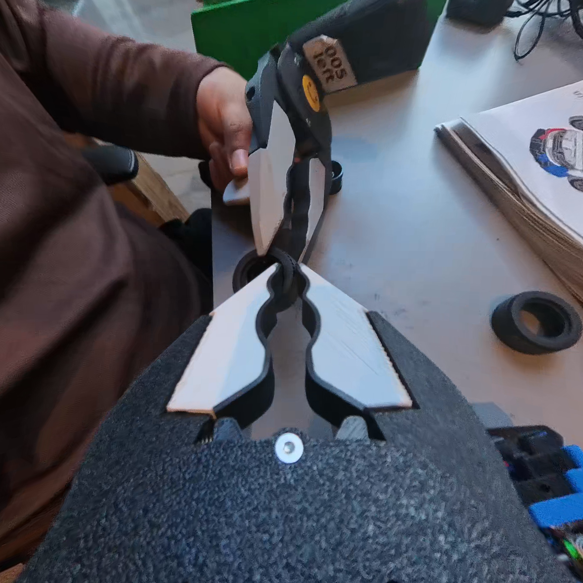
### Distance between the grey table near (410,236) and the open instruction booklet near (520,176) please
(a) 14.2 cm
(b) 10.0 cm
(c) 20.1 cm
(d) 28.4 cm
(b) 10.0 cm

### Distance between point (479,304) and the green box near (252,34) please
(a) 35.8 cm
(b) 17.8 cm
(a) 35.8 cm

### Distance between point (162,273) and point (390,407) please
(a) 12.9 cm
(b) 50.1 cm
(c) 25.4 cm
(c) 25.4 cm

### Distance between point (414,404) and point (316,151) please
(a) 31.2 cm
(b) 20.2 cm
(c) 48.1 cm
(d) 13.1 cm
(b) 20.2 cm

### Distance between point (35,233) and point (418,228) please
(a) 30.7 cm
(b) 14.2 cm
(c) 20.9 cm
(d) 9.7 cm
(a) 30.7 cm

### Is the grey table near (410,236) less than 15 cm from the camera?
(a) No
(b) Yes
(a) No

